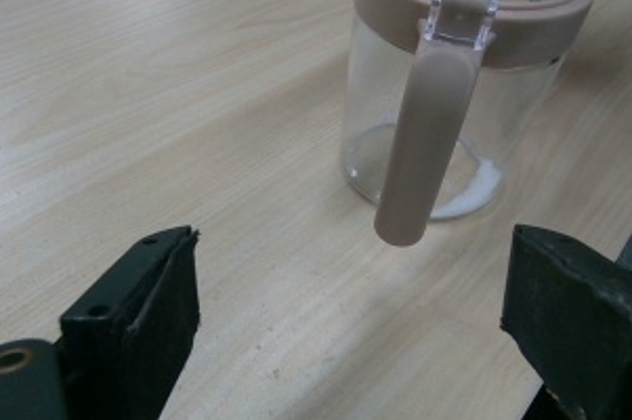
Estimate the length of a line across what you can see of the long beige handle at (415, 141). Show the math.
True size ≈ 1.7 cm
Edges: (395, 135), (451, 152)
Size in the image = √((451 − 395)² + (152 − 135)²) = 59 px
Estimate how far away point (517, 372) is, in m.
0.16
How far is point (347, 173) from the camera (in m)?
0.21
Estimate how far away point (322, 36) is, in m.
0.30
